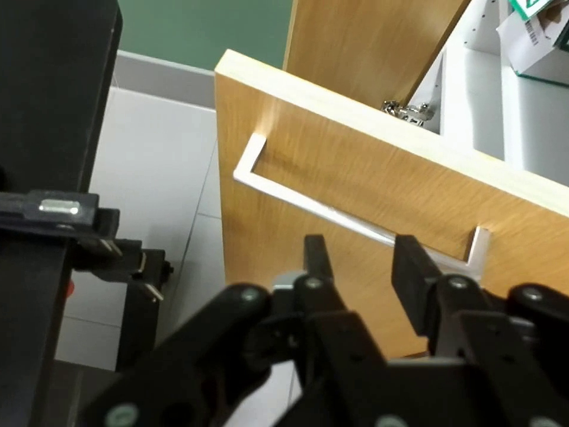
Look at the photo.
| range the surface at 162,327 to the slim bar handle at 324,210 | 952mm |
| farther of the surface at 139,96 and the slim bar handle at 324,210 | The surface at 139,96 |
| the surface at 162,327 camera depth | 1137mm |
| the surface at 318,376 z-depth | 98mm |
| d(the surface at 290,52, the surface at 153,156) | 621mm |
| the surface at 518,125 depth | 563mm |
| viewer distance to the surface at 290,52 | 876mm |
